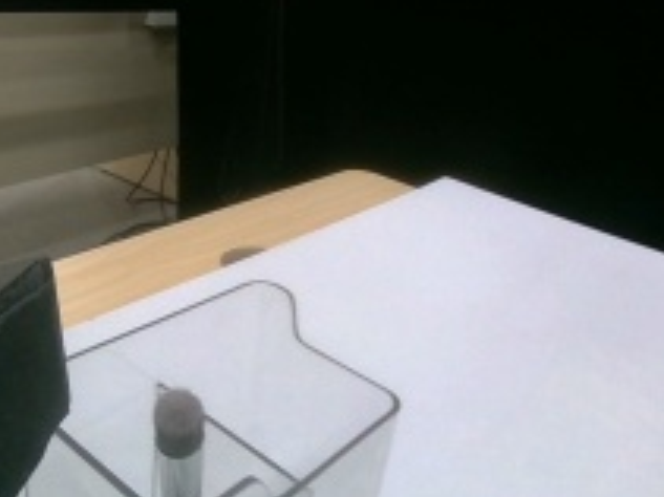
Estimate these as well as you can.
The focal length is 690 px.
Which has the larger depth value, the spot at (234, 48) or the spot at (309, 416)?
The spot at (234, 48)
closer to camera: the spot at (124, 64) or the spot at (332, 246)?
The spot at (332, 246)
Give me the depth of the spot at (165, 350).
0.20 m
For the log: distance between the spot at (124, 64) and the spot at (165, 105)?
0.19 m
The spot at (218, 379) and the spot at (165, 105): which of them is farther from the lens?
The spot at (165, 105)
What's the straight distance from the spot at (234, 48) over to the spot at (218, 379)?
1.28 m
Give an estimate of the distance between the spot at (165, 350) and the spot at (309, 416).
0.05 m
